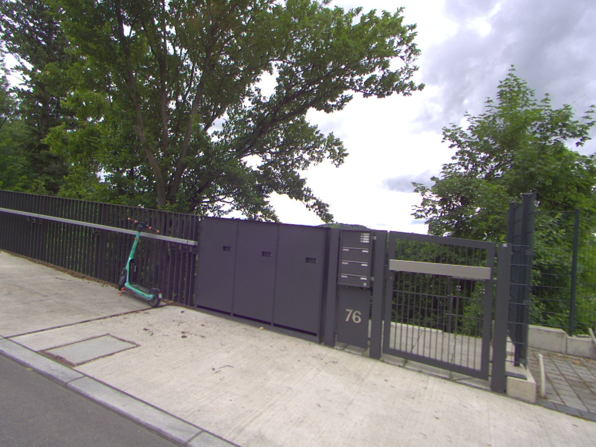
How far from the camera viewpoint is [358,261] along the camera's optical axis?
4.66m

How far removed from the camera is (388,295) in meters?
4.53

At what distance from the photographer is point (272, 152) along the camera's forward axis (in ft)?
28.3

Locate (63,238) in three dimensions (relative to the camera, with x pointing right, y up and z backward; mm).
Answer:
(-4787, -287, -7220)

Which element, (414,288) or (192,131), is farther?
(414,288)

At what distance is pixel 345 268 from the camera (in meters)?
4.73

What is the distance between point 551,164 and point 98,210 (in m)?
9.13

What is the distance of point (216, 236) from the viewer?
5563 mm

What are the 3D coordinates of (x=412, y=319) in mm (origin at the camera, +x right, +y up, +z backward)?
(2999, -2424, -9769)

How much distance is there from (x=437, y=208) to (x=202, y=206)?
6115 mm

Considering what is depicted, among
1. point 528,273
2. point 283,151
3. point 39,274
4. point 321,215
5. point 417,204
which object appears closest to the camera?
point 528,273

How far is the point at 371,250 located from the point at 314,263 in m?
0.79

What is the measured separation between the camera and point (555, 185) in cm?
867

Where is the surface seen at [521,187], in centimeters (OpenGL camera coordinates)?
(489, 75, -840)

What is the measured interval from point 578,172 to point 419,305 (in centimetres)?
465

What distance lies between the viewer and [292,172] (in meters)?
9.89

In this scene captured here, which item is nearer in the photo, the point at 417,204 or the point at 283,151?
the point at 283,151

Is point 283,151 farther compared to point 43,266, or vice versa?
point 283,151

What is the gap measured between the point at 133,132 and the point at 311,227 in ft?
16.6

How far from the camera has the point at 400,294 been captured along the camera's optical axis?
10.1 m

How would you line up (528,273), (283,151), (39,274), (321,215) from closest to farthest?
1. (528,273)
2. (39,274)
3. (283,151)
4. (321,215)

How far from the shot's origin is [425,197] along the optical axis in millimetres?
10317

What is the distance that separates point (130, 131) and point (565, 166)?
9.50 m
